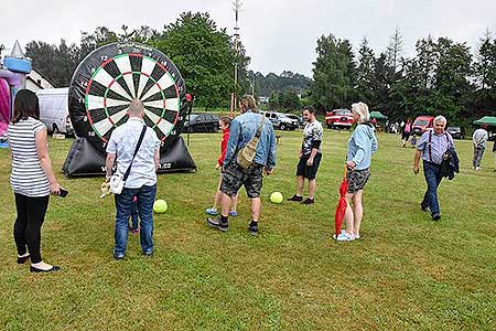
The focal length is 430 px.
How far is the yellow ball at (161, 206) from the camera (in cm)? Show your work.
Opposite edges: (153, 206), (167, 206)
Physical span ≈ 20.8 cm
Span in the image = 167 - 153 = 14 px
Distance = focal length * physical span / span in the image = 430 * 20.8 / 14 = 638.9 cm
